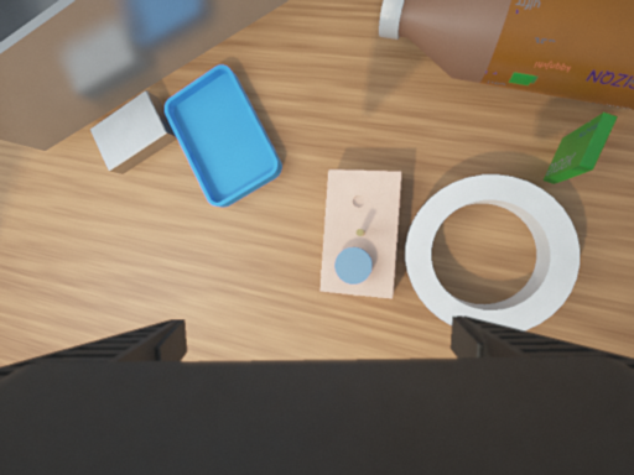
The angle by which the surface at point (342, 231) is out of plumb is 90°.
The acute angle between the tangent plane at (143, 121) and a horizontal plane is 0°.
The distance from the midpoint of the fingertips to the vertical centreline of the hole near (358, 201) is 68 mm.
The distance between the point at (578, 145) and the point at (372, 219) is 135 mm.
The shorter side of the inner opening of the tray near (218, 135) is 64 mm.
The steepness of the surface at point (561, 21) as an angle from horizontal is 18°.
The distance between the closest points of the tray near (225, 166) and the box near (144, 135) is 4 mm.
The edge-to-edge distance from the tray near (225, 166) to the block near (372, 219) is 45 mm.
